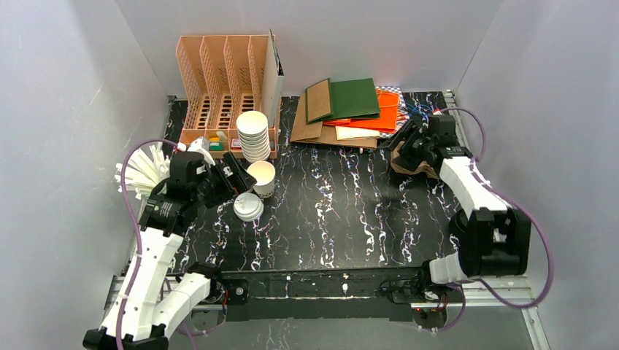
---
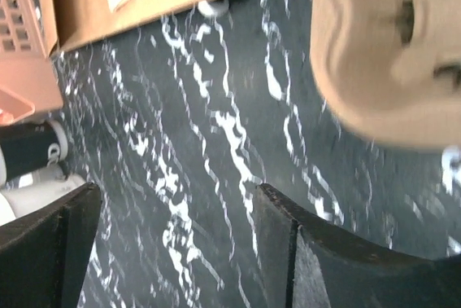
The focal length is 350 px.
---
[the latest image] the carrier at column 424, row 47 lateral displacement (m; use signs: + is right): +0.117
